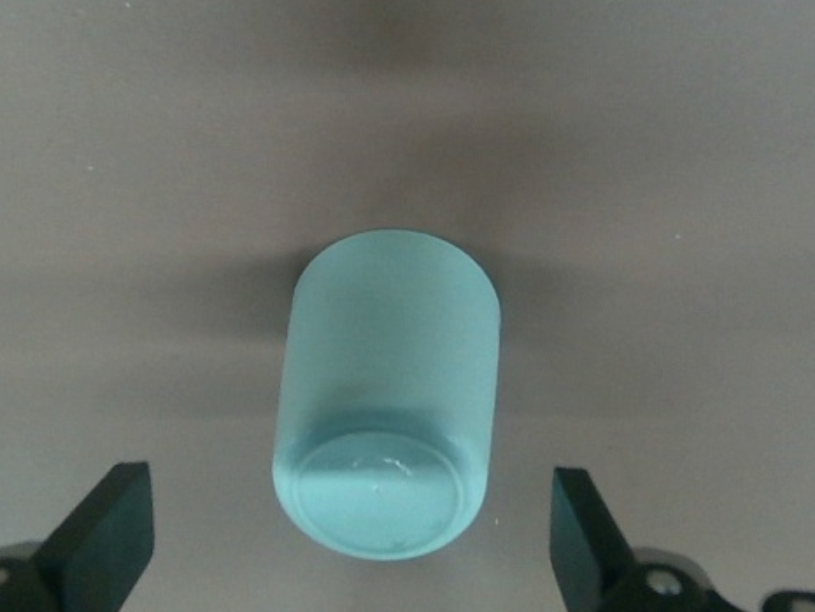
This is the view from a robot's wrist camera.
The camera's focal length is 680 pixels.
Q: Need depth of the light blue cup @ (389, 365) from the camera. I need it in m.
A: 0.182 m
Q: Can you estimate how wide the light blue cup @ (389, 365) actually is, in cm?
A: 6.2 cm
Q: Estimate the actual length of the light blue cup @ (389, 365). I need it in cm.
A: 10.3 cm
